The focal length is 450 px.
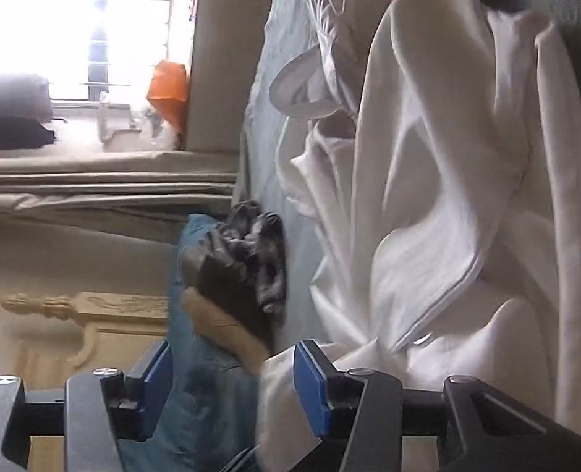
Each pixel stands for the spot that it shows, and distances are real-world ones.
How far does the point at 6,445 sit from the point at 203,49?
5.337 feet

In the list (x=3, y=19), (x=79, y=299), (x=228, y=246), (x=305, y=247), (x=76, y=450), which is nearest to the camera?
(x=76, y=450)

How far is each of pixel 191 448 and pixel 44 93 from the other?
1727mm

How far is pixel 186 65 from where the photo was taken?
5.187ft

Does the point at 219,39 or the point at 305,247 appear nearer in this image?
the point at 305,247

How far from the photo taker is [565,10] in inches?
6.02

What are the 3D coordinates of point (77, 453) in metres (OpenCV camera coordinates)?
(-0.033, 0.034, 0.061)

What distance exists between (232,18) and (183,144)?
0.48m

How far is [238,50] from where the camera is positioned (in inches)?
59.44

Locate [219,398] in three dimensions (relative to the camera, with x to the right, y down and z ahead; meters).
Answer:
(-0.097, 0.229, 0.619)

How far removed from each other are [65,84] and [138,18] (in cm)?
52.1

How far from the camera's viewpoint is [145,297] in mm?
1467

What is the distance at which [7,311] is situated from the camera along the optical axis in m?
1.31

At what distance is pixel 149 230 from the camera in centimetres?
160.3

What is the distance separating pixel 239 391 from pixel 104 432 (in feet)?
1.80

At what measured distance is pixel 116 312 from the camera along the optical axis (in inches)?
55.37

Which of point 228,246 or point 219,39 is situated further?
point 219,39

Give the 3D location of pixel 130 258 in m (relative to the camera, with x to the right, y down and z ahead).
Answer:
(-0.557, 0.079, 1.548)

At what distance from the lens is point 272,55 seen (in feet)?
2.19

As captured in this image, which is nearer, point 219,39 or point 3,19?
point 219,39

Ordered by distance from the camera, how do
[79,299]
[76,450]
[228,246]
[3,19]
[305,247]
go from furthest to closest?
[3,19], [79,299], [228,246], [305,247], [76,450]

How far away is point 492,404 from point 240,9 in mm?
1544

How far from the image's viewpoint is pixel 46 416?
7.8 centimetres
